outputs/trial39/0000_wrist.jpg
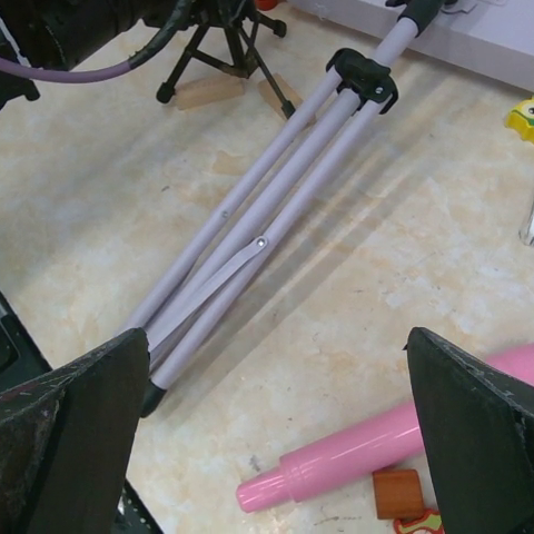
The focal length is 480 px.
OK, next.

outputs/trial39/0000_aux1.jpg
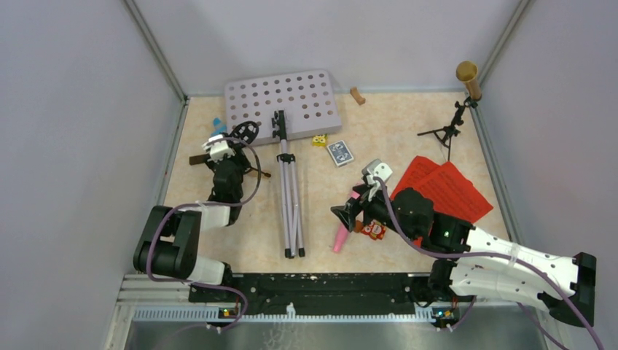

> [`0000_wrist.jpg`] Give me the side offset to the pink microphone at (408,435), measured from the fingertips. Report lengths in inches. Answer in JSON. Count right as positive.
{"right_in": 3.2}
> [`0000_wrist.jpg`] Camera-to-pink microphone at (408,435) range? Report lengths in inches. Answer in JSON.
{"result_in": 12.4}
